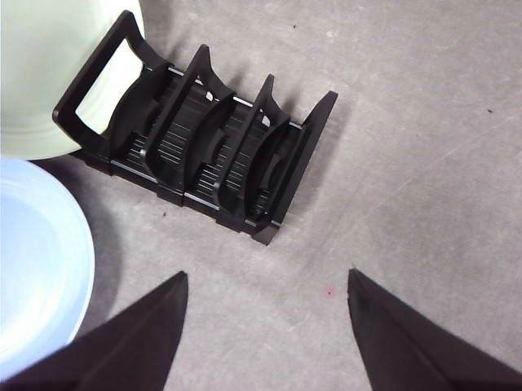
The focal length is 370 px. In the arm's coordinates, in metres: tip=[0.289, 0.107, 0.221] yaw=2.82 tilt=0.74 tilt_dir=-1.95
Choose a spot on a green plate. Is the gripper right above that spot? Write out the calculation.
Green plate: at (41, 73)
Spot straight below the gripper: (253, 314)
Offset right in the image ≈ -0.181 m
Offset up in the image ≈ 0.181 m
Image right, in the arm's axes = (cos(yaw), sin(yaw)) = (cos(2.82), sin(2.82)) = (-0.949, 0.316)
Image up, in the arm's axes = (-sin(yaw), cos(yaw)) = (-0.316, -0.949)
Move = offset right × image right + offset up × image up = -0.181 × (-0.949, 0.316) + 0.181 × (-0.316, -0.949) = (0.115, -0.229) m
Target = tip + move = (0.289, 0.107) + (0.115, -0.229) = (0.404, -0.122) m
Distance to move = √(0.115² + (-0.229)²) = 0.256 m
Lined up (within 0.02 m)? 0.256 ≥ 0.02, so no
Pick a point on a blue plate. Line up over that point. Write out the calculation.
Blue plate: at (33, 270)
Spot straight below the gripper: (253, 314)
Offset right in the image ≈ -0.176 m
Offset up in the image ≈ 0.030 m
Image right, in the arm's axes = (cos(yaw), sin(yaw)) = (cos(2.82), sin(2.82)) = (-0.949, 0.316)
Image up, in the arm's axes = (-sin(yaw), cos(yaw)) = (-0.316, -0.949)
Move = offset right × image right + offset up × image up = -0.176 × (-0.949, 0.316) + 0.030 × (-0.316, -0.949) = (0.158, -0.084) m
Target = tip + move = (0.289, 0.107) + (0.158, -0.084) = (0.447, 0.023) m
Distance to move = √(0.158² + (-0.084)²) = 0.179 m
Lined up before the move (within 0.02 m)? 0.179 ≥ 0.02, so no
